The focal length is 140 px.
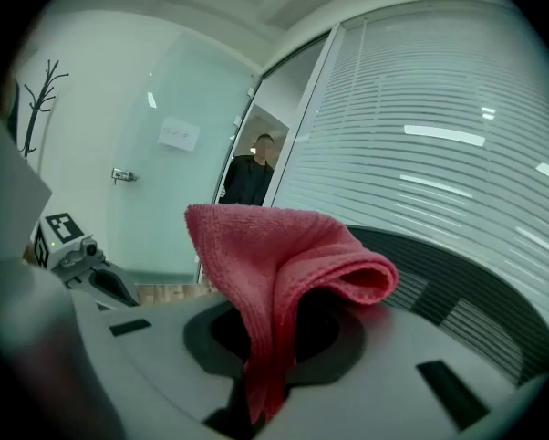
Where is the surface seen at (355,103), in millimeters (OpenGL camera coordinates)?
(248, 362, -306)

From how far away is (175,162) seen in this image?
0.934m

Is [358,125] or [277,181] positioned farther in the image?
[277,181]

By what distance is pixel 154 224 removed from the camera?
0.985 m

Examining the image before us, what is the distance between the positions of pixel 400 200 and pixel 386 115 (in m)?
0.236

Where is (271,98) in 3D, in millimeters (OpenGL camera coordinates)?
(-55, 1482, -1338)

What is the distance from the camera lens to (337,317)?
0.189ft

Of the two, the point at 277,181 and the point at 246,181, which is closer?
the point at 277,181

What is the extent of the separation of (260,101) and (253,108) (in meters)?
0.112

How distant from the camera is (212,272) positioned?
6.5cm

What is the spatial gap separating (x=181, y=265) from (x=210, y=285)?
15.72 inches

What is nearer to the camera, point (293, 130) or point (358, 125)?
point (358, 125)

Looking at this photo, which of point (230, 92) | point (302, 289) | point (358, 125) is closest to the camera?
point (302, 289)

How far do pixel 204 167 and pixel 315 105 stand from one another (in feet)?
3.329

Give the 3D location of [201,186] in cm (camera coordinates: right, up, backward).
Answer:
(-64.9, 29.3, -113.5)

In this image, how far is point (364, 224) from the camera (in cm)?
27.2

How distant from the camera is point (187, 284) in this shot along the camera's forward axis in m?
1.309

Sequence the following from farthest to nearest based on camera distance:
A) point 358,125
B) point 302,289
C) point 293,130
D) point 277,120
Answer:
point 277,120, point 293,130, point 358,125, point 302,289

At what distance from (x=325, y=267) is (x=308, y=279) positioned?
11mm

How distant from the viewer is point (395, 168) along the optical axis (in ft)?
0.749

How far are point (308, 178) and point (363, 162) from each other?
168mm

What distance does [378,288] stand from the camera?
65 mm

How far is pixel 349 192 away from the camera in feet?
1.010
